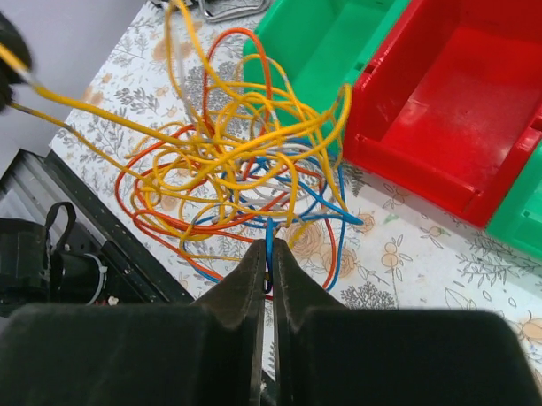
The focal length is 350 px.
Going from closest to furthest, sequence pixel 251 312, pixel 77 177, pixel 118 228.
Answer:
pixel 251 312, pixel 118 228, pixel 77 177

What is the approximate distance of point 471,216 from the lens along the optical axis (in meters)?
0.233

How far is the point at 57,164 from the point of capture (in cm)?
54.2

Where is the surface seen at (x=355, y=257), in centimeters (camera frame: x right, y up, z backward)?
(7.2, -4.7, -29.4)

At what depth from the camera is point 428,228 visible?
276mm

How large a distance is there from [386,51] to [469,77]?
0.098 m

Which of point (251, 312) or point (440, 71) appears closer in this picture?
point (251, 312)

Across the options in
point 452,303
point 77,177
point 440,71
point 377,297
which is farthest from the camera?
point 77,177

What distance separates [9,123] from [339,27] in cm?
53.1

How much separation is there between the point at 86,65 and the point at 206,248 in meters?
0.444

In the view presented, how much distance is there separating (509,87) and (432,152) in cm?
7.9

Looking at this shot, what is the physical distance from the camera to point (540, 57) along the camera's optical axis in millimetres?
274

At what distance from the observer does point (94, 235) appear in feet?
1.486

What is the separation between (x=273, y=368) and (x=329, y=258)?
106mm

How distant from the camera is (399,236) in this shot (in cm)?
28.3

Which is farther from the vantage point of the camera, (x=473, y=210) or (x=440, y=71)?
(x=440, y=71)

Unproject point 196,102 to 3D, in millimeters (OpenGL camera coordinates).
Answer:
(-94, 127, -439)

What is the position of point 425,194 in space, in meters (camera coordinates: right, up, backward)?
(0.113, 0.006, -0.253)

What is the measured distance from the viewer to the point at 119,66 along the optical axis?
0.542m

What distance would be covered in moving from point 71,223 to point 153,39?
0.972ft

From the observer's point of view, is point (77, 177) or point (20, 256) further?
point (77, 177)

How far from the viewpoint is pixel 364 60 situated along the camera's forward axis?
25.6 cm

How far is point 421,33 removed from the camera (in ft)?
0.882
